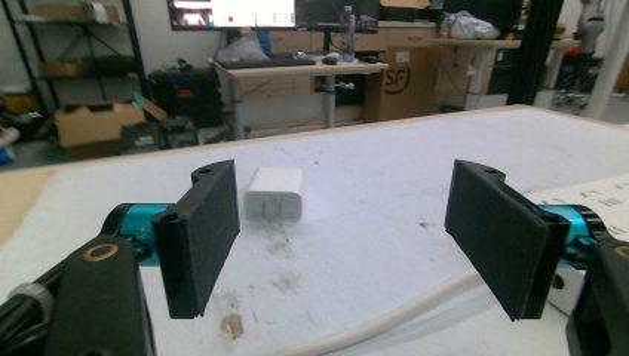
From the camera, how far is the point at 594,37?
8.098 ft

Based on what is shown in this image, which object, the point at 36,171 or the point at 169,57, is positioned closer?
the point at 36,171

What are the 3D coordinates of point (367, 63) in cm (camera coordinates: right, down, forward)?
(26.9, -59.1, 165.1)

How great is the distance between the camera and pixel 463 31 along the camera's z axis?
2111 mm

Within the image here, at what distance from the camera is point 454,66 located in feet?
8.208

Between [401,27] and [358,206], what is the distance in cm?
275.0

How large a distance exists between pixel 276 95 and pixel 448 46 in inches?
54.83

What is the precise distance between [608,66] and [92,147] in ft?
10.043

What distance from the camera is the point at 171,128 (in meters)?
1.600

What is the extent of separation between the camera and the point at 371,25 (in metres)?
1.803

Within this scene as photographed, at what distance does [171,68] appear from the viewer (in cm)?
253.8

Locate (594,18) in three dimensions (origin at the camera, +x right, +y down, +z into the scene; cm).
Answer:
(212.9, -121.7, 244.2)

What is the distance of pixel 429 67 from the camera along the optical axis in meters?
2.589

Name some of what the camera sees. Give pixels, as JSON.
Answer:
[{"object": "cord", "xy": [393, 316]}]

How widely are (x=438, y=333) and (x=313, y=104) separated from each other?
6.417 feet

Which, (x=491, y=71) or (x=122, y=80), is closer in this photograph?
(x=491, y=71)

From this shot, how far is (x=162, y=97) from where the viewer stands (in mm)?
2500
